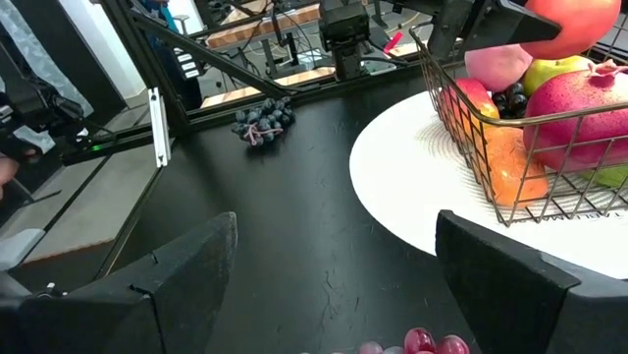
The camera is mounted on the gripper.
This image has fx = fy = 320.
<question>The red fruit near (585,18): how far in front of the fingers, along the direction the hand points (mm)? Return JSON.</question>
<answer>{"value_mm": 195}</answer>
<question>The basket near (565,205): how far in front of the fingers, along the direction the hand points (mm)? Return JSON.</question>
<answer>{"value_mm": 162}</answer>
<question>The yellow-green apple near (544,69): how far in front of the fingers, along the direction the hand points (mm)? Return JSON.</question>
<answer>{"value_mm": 289}</answer>
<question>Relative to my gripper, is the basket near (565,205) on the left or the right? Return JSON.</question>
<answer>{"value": "right"}</answer>
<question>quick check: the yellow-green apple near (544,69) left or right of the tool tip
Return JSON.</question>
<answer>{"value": "right"}</answer>
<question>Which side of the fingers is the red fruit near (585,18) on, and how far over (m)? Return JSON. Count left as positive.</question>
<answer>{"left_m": -0.216}</answer>
